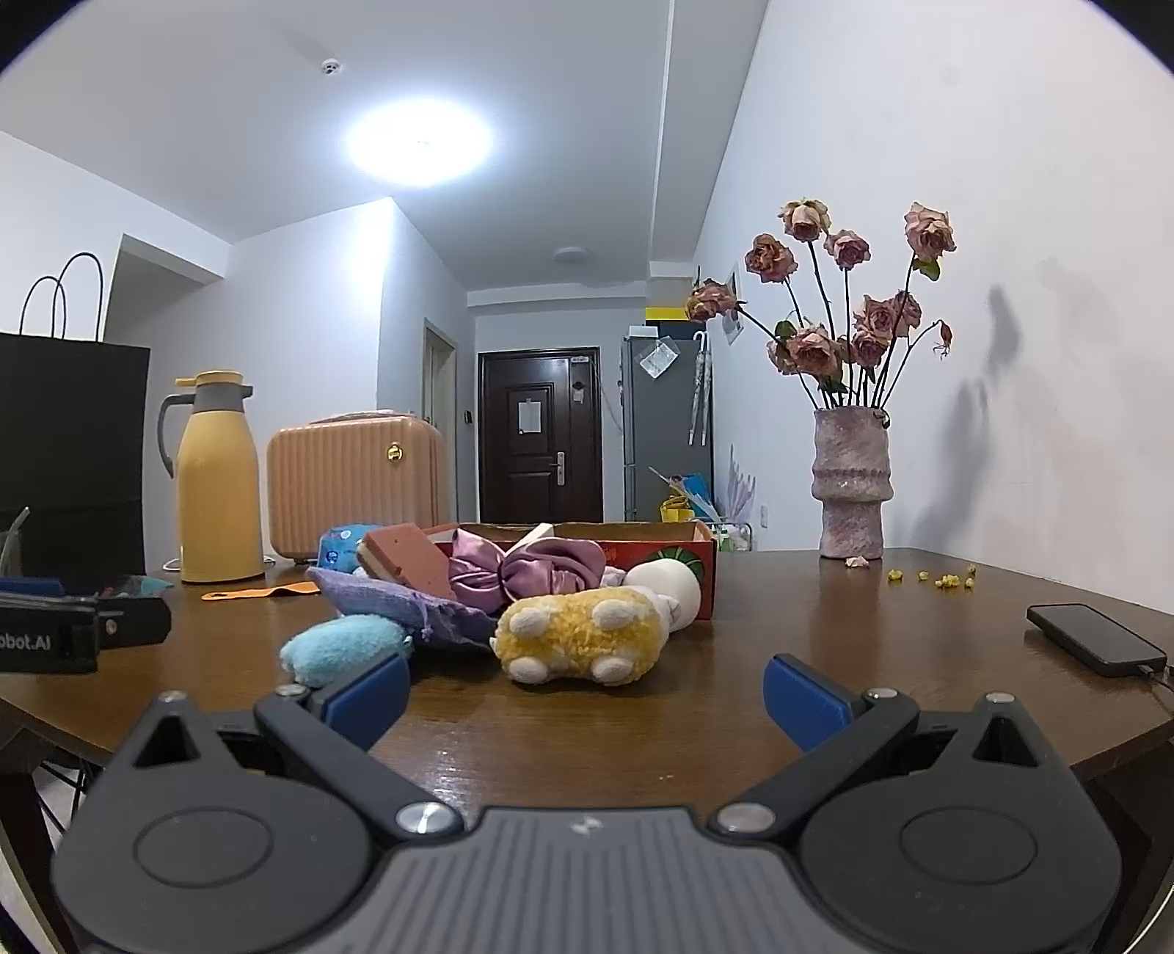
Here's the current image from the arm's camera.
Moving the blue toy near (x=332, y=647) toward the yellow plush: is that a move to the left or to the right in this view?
right
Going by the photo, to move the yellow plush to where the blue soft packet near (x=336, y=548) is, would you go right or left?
left
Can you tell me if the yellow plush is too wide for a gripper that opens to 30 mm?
Yes.
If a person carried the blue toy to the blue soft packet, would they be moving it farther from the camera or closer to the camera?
farther
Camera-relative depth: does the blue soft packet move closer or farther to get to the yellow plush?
closer
